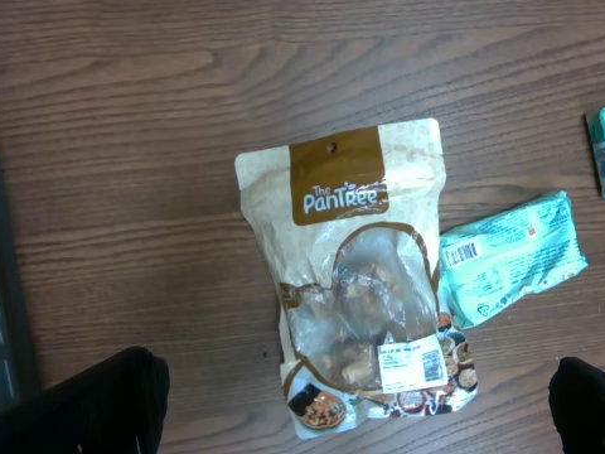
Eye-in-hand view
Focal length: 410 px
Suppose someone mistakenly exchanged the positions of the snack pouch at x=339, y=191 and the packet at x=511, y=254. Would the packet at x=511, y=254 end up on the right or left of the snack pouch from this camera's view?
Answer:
left
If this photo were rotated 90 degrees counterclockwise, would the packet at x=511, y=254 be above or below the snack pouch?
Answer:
above
